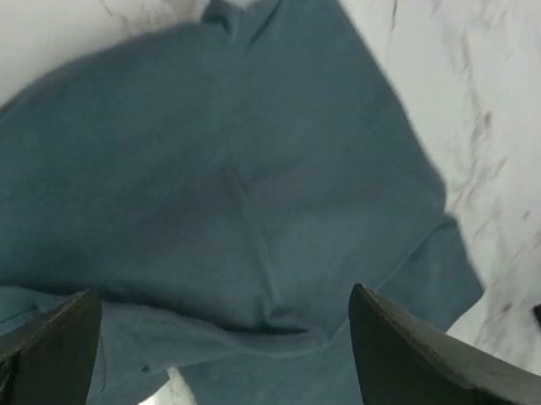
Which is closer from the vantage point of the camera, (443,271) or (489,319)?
(443,271)

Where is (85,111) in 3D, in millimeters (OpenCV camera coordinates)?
(-101, -50, 273)

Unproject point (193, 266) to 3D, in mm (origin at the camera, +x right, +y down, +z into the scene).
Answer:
(-47, 38, 299)

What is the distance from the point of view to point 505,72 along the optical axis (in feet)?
1.50

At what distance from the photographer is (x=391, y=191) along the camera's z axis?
37.4cm

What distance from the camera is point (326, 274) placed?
330 mm

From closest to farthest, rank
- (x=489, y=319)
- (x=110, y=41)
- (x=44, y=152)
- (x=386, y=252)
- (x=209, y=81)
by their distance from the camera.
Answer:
(x=44, y=152)
(x=110, y=41)
(x=209, y=81)
(x=386, y=252)
(x=489, y=319)

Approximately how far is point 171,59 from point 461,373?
0.855ft

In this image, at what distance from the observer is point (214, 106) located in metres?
0.32

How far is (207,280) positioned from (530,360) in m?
0.34

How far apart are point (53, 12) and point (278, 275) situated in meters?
0.20

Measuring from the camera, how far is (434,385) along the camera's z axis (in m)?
0.09

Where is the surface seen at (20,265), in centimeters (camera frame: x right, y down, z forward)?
(-13.1, 3.2, 25.1)

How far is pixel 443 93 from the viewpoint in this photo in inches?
16.64

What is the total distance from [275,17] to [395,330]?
10.96 inches

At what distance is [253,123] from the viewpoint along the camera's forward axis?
0.34m

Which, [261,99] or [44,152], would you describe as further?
[261,99]

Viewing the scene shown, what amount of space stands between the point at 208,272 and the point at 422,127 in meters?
0.22

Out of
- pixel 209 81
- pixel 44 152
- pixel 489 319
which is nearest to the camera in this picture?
pixel 44 152

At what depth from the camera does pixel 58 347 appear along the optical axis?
0.11m

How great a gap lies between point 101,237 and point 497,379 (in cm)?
23.3

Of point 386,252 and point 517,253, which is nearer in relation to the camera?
point 386,252

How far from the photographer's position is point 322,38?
365mm
